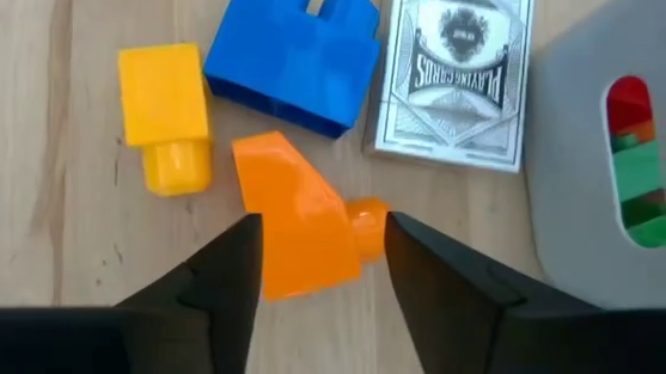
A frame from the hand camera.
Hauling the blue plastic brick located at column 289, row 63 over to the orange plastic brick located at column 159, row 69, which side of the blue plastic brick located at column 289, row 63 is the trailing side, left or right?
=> right
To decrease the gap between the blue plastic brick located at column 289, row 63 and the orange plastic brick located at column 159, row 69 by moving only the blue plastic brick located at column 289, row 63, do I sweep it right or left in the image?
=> left
